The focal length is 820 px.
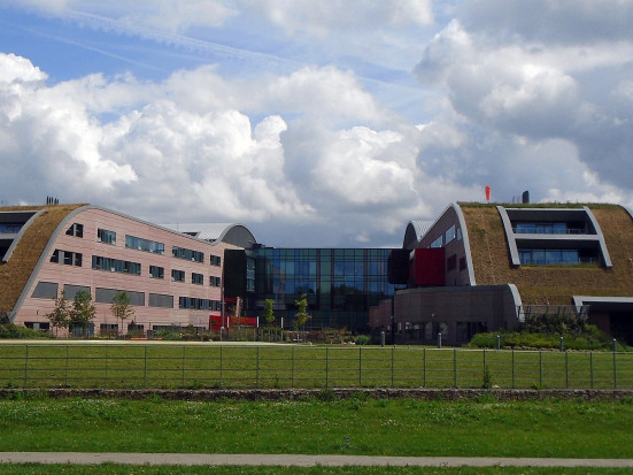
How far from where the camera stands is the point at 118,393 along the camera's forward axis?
2867 cm

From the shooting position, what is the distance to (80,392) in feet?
93.9

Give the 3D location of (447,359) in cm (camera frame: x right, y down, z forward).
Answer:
(620, 578, 3901)

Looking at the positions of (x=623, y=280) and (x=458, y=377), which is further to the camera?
(x=623, y=280)

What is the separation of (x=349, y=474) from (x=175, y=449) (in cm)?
566

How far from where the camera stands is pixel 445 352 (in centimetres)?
4392

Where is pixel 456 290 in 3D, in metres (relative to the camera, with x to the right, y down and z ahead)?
(12.81, 4.84, 75.29)

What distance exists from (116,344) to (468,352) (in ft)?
77.3

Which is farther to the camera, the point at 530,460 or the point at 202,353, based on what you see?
the point at 202,353

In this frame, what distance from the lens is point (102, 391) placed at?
94.0 ft

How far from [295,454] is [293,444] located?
1.24m

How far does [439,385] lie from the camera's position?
30.8m

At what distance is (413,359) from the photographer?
3932cm

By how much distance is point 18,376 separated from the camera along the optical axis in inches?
1235

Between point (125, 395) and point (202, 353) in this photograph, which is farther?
point (202, 353)

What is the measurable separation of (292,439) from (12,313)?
2306 inches

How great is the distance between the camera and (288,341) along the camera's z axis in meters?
74.0

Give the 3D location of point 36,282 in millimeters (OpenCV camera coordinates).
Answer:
(-27146, 4343, 78000)

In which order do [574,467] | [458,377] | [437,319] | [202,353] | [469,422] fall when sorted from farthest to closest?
[437,319]
[202,353]
[458,377]
[469,422]
[574,467]

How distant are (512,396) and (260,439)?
11.3 m

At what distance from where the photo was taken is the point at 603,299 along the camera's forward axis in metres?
72.4

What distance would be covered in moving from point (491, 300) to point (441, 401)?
149 ft

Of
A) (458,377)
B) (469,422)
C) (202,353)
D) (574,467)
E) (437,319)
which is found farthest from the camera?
(437,319)
